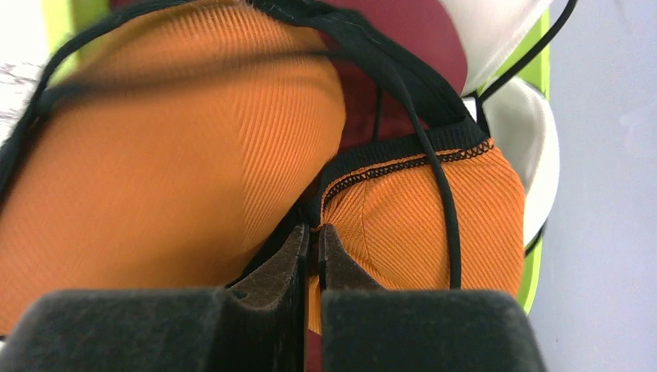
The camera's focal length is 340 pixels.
how far apart the spot at x=608, y=254 and the spot at x=291, y=296
Report lengths in cm. Reply in plain English. -> Close to 38.8 cm.
Find the distance between the spot at x=291, y=296 and the camera. Report lengths in cm. Reply in plain English. -> It's roughly 7.5 cm from the lens.
Does the spot at x=608, y=254 appear deeper in the image than the spot at x=310, y=168? Answer yes or no. -> Yes
distance from camera to the spot at x=573, y=198? Report lengths in cm. Reply in plain English. -> Roughly 34.6 cm from the viewpoint.
If I drew a straight line from the spot at x=310, y=168 to the spot at x=170, y=237, how long would it be? Report lengths in cm. Reply in plain English. -> roughly 5.7 cm
Can you measure the spot at x=338, y=274 to the spot at x=184, y=156? Report lengths in cm. Reply in plain English. -> I'd say 6.8 cm.
